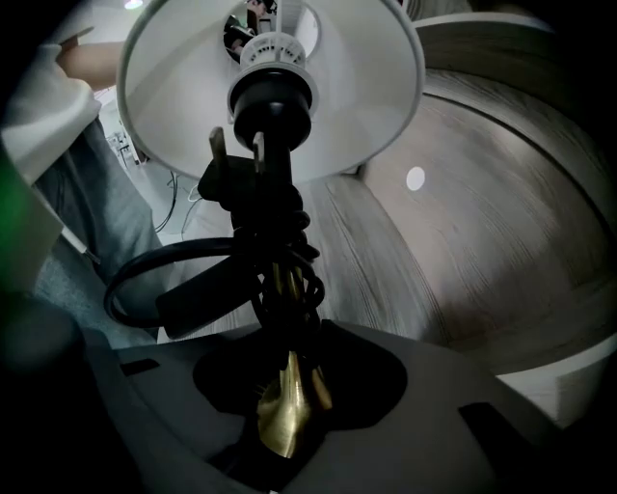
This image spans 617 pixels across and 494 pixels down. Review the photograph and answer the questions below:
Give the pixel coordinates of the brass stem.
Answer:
(280, 421)

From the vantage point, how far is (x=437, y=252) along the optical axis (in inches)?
8.36

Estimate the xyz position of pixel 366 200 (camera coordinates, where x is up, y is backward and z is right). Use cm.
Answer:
(12.3, -36.6, 15.8)

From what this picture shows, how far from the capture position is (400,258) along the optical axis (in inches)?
10.31

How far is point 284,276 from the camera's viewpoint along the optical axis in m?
0.092

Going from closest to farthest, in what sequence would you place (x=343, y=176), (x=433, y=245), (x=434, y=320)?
(x=434, y=320), (x=433, y=245), (x=343, y=176)

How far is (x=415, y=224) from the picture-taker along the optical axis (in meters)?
0.260

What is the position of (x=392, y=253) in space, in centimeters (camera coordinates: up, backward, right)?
(-1.5, -26.7, 16.9)

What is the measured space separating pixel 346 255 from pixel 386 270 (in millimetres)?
78

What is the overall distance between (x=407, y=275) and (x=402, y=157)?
255mm

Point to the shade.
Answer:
[323, 96]

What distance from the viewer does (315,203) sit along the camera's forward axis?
1.083 feet

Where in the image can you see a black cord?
[258,245]

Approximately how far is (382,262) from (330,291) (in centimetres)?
11.8

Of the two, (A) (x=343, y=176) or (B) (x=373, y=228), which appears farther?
(A) (x=343, y=176)

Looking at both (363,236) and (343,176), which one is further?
(343,176)

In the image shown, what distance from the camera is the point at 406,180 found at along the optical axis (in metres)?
0.266

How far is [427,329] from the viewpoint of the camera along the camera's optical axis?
0.180 metres

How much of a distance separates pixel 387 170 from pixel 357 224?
174mm

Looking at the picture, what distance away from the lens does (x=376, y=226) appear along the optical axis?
30.8 centimetres
